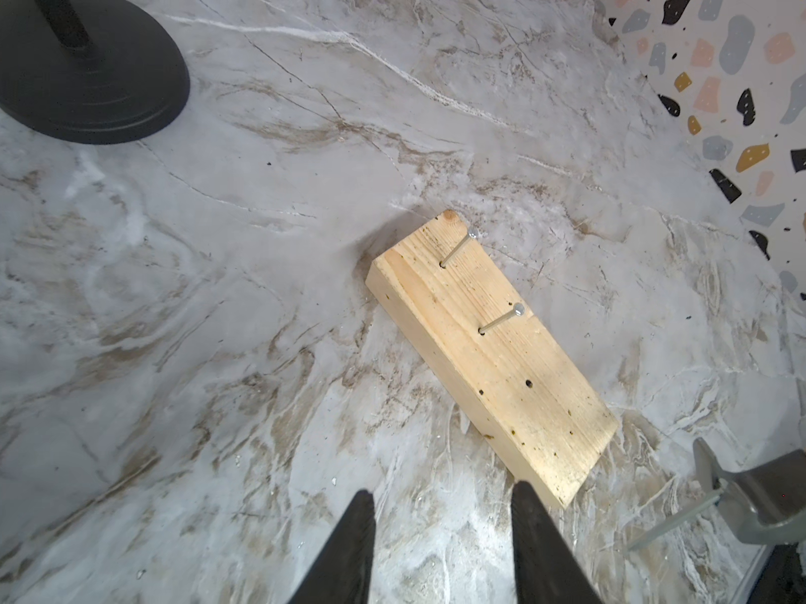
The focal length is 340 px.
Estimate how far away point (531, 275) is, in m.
0.31
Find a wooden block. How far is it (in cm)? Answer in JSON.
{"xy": [526, 397], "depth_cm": 23.3}
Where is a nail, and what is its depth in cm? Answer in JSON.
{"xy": [482, 330], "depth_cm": 23.2}
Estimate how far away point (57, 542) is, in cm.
16.8
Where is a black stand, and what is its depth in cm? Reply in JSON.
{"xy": [86, 74], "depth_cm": 21.8}
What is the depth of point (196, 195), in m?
0.24
